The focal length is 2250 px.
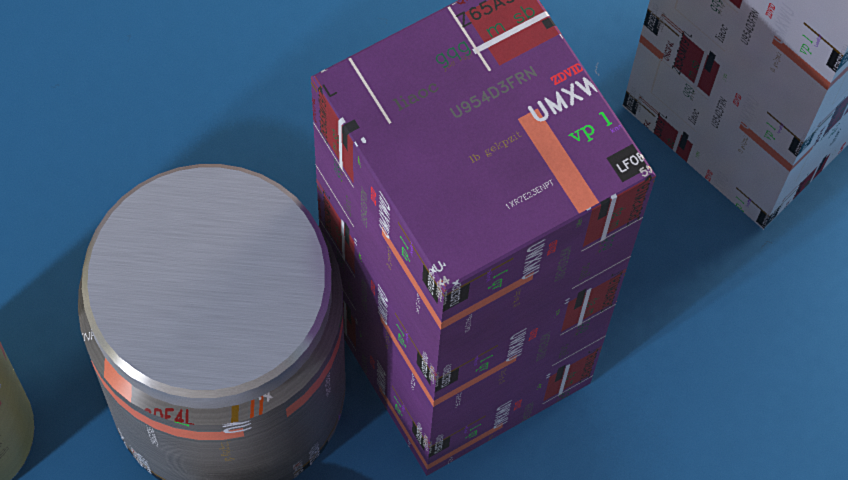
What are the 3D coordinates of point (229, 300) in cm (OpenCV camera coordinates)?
(-6.0, 1.9, 69.3)

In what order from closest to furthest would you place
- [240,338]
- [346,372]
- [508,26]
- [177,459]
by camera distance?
[508,26] → [240,338] → [177,459] → [346,372]

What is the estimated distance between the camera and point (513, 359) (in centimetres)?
72.0

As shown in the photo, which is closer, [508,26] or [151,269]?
[508,26]

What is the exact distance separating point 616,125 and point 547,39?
0.033 meters

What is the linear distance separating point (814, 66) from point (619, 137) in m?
0.111

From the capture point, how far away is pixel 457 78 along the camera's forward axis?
635mm

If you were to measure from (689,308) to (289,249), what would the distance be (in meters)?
0.187

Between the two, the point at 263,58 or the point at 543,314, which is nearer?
the point at 543,314

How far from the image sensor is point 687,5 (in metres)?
0.749

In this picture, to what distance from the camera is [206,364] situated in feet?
2.250

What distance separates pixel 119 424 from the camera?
2.494ft

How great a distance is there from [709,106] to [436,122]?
0.190 meters

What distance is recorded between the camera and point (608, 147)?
0.629 m

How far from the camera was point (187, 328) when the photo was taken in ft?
2.263

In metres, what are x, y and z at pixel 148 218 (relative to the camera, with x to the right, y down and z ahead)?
(-0.086, -0.007, 0.702)

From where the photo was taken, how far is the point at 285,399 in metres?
0.703
